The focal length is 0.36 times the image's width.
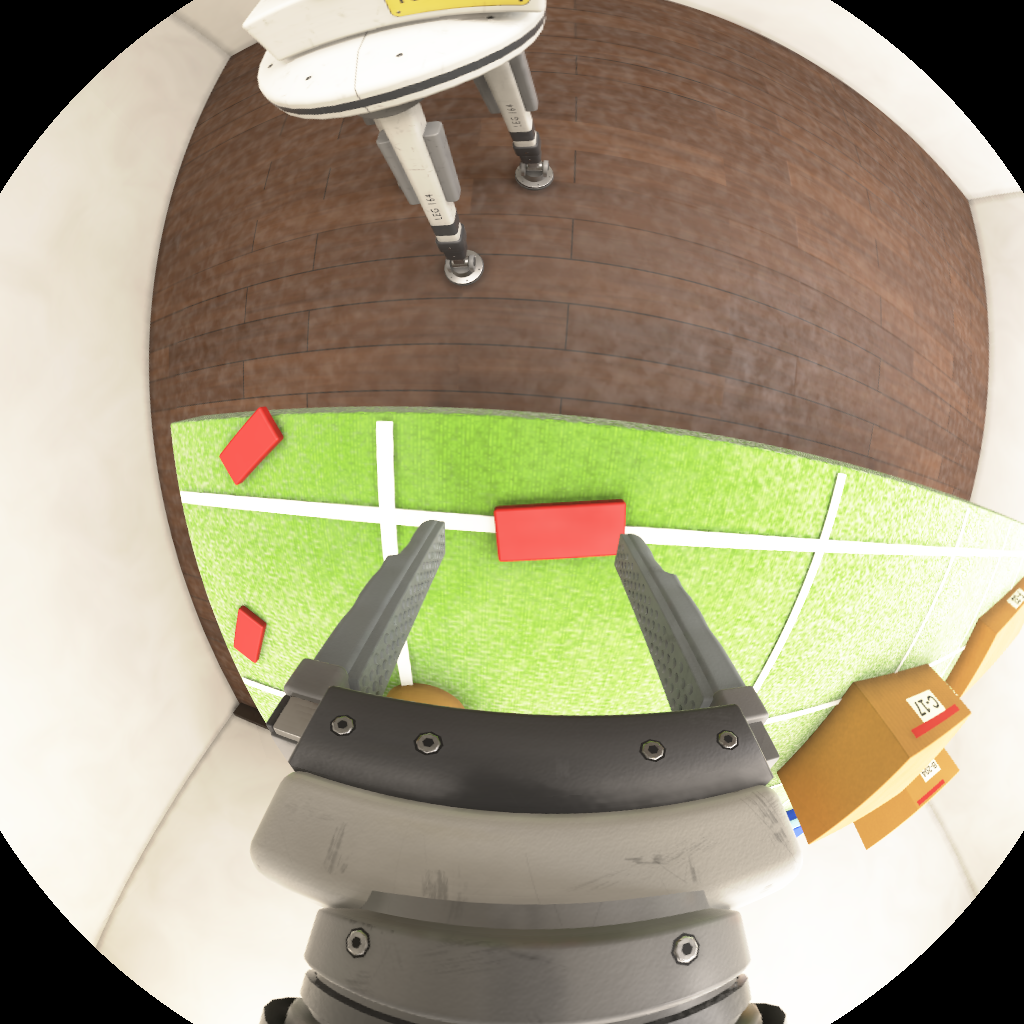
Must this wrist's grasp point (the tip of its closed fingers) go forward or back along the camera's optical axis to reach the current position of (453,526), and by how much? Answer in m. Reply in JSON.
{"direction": "forward", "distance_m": 0.036}

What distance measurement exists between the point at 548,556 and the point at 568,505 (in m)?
0.031

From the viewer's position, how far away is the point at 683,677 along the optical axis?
0.272 feet

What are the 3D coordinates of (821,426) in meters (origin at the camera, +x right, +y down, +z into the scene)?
(0.967, -0.267, 0.824)

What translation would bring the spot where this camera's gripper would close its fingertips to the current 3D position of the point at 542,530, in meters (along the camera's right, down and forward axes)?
(0.007, -0.005, 0.028)

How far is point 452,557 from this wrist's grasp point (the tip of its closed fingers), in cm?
6.5

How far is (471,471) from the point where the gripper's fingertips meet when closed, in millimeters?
55

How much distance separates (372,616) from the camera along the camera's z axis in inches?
3.69

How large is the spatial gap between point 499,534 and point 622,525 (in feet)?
0.222

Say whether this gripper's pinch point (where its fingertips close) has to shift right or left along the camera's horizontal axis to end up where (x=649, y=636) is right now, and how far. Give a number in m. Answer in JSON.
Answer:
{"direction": "right", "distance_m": 0.037}

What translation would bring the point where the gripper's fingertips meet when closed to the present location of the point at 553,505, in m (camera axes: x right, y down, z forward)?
(0.013, -0.018, 0.025)

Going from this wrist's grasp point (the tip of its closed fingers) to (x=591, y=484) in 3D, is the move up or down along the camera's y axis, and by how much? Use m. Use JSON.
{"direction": "up", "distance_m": 0.030}

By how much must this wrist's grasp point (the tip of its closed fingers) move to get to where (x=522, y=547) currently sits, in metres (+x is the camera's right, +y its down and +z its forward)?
(-0.003, 0.005, 0.032)

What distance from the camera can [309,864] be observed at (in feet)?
0.082

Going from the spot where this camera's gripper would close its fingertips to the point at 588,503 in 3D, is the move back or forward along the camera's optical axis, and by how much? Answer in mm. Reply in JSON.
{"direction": "forward", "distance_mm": 24}

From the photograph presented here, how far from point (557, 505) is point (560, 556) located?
3.0 centimetres

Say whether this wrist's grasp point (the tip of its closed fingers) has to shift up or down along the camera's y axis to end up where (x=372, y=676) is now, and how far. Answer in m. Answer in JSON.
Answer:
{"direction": "down", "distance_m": 0.026}

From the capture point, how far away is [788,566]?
8.12 inches

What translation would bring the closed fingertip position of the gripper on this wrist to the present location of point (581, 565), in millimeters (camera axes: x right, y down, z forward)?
(32, 17, 44)

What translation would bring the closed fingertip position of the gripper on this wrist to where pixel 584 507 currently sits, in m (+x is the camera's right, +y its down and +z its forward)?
(0.029, -0.017, 0.023)
